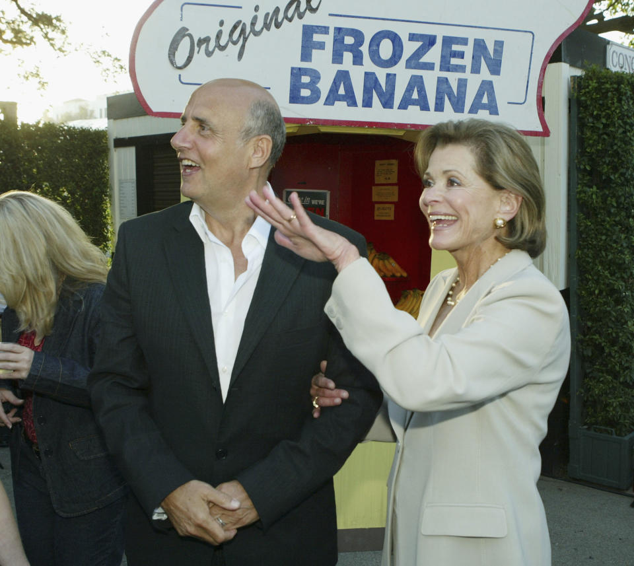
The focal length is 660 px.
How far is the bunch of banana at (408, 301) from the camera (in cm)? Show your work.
Opposite edges: (422, 290), (412, 316)
True size ≈ 23.3 cm
Size in the image = √((422 - 412)² + (316 - 290)²) = 28 px
Depth = focal length · true size / size in the image = 660 · 23.3 / 28 = 549.2 cm
